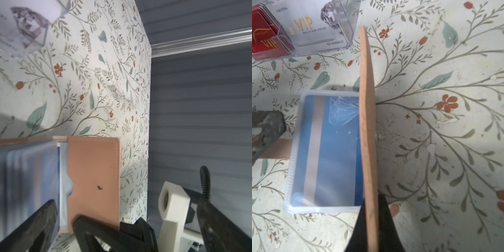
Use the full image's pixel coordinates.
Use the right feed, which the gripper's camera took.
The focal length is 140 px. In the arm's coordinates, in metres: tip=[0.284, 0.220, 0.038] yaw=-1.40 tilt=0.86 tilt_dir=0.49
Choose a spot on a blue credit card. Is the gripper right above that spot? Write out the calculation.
Blue credit card: pixel (334, 152)
Where the gripper would land: (373, 203)
Gap right in the picture ≈ -0.037 m
Gap up in the picture ≈ 0.034 m
Picture right, in the arm's axes = (cos(yaw), sin(yaw)) = (cos(-1.40), sin(-1.40)) = (0.170, -0.985)
Picture up, in the arm's axes = (-sin(yaw), cos(yaw)) = (0.985, 0.170)
Move = gap right × picture right + gap up × picture up = -0.037 × (0.170, -0.985) + 0.034 × (0.985, 0.170) = (0.027, 0.042) m
Target = tip + move = (0.284, 0.220) + (0.027, 0.042) = (0.311, 0.262) m
Distance to move = √(0.027² + 0.042²) = 0.050 m
Lined up (within 0.02 m)? 0.050 ≥ 0.02, so no
